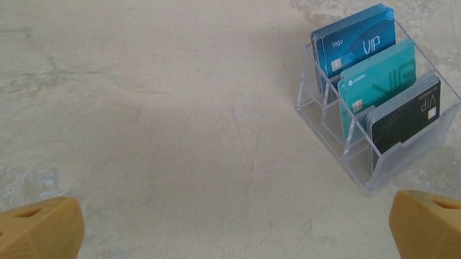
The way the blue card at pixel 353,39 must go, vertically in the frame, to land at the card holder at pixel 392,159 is down.
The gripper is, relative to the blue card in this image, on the left.
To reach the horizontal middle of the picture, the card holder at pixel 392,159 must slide left.
